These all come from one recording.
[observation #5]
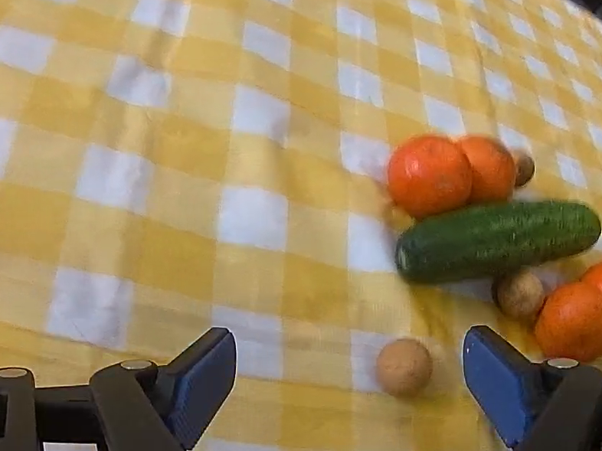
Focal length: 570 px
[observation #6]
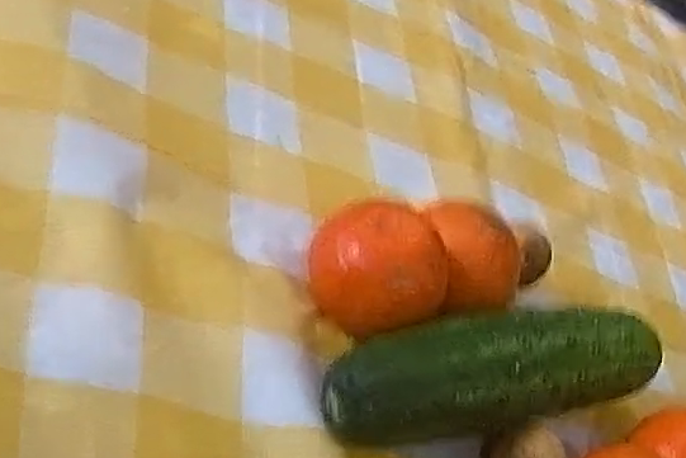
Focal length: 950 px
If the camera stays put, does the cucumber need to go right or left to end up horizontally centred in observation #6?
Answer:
Left.
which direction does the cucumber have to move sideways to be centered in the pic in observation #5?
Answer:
Left.
